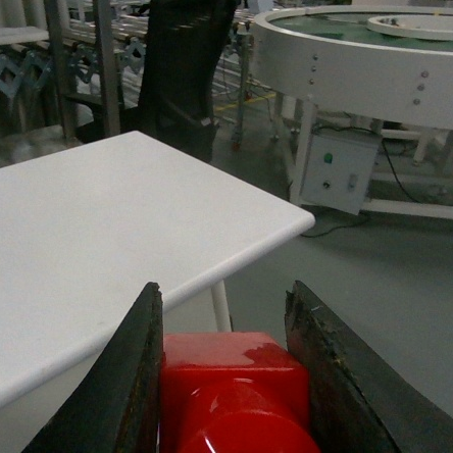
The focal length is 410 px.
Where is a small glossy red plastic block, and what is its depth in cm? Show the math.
Position in the image: (234, 391)
Edges: (161, 392), (307, 392)
Apparent size = 307 - 161 = 146 px
Actual size: about 2.8 cm
Depth = focal length * actual size / apparent size = 410 * 2.8 / 146 = 7.9 cm
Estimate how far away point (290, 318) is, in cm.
9.8
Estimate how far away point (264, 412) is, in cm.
7.1
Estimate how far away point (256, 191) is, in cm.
69.1
